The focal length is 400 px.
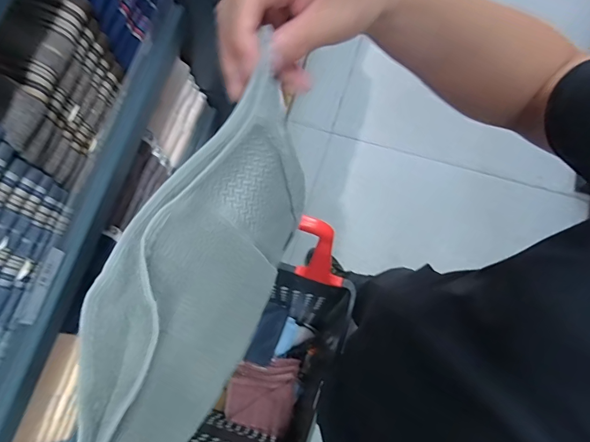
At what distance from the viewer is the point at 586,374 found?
0.671 ft

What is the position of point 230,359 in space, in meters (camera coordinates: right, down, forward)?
(-0.053, 0.114, 0.321)

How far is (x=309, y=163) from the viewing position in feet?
5.908

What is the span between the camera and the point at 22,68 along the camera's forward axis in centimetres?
43.9

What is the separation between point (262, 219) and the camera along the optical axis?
0.921 ft

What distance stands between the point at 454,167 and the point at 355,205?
0.473 metres

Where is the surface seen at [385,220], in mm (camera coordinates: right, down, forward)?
(406, 1, 1795)

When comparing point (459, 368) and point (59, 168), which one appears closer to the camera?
point (459, 368)

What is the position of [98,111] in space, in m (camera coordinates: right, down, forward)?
(-0.269, -0.148, 0.559)

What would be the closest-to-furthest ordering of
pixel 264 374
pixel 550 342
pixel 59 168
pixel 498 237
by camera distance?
pixel 550 342, pixel 59 168, pixel 264 374, pixel 498 237

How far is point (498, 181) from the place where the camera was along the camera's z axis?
69.85 inches

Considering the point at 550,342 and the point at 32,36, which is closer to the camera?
the point at 550,342

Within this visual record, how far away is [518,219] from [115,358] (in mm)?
1855

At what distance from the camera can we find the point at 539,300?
27.1 centimetres

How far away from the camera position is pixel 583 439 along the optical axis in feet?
0.613

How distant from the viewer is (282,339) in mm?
1260

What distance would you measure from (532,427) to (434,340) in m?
0.132

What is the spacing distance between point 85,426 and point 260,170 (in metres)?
0.171

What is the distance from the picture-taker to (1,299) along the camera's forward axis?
0.467 meters

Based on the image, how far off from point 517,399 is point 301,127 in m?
1.692

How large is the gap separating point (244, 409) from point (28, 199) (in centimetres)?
96.4

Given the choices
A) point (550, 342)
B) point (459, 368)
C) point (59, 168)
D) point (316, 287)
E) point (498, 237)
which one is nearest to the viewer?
point (550, 342)

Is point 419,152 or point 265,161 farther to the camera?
point 419,152
